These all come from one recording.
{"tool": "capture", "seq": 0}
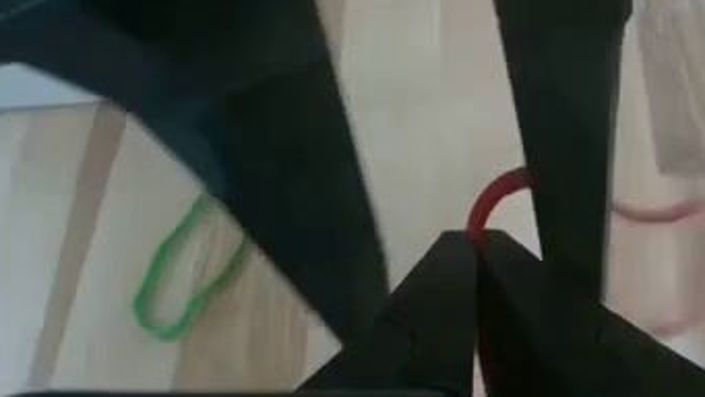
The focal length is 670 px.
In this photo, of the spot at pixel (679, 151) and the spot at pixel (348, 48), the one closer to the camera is the spot at pixel (679, 151).
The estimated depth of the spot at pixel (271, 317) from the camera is 252 mm.
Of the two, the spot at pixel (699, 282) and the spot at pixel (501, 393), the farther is the spot at pixel (699, 282).
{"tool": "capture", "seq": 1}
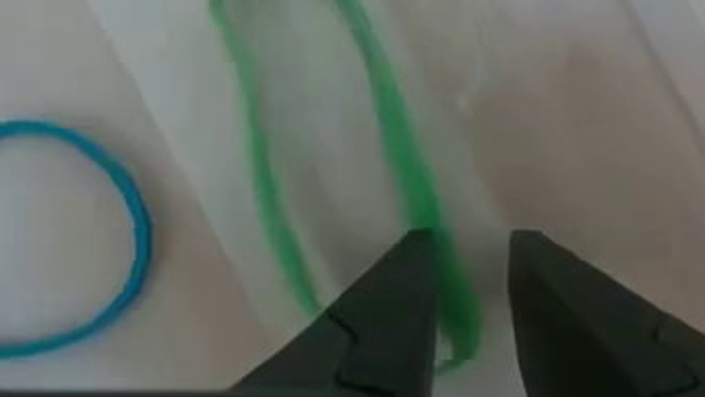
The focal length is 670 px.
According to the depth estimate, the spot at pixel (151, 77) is 118 mm from the camera.
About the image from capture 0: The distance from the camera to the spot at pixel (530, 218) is 255 mm.
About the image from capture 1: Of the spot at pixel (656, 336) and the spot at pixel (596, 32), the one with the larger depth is the spot at pixel (596, 32).
